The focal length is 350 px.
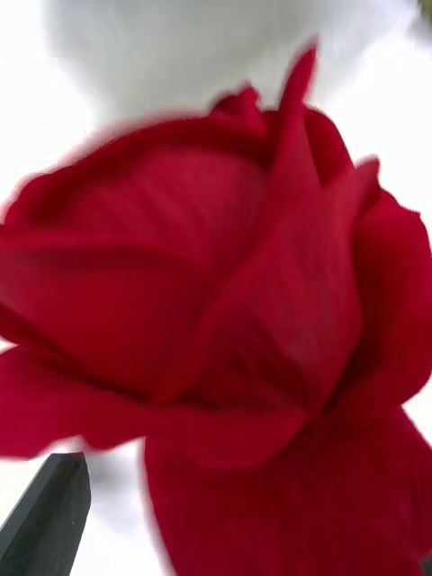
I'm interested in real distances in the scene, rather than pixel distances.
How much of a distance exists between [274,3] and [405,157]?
0.057 m

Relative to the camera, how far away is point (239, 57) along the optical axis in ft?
0.322

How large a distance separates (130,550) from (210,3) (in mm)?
165

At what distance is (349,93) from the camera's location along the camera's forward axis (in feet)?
0.329

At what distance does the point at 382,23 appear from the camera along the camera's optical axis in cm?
9.9

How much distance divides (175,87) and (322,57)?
0.140 ft

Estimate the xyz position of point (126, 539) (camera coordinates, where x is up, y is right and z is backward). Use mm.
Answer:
(-79, -28, -110)

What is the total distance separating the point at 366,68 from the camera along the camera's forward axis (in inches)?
3.93

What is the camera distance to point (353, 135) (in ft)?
0.333

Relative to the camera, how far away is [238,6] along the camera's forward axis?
0.097 meters

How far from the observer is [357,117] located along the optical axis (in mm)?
101

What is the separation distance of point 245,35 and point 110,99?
42 millimetres

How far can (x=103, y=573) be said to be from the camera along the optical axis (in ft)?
0.363

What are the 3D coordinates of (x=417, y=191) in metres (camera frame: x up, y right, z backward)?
(0.029, 0.060, -0.104)

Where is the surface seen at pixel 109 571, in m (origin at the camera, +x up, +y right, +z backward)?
(-0.090, -0.033, -0.111)

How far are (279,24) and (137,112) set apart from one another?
47 millimetres

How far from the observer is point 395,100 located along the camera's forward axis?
0.101 m

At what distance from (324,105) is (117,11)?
2.48 inches
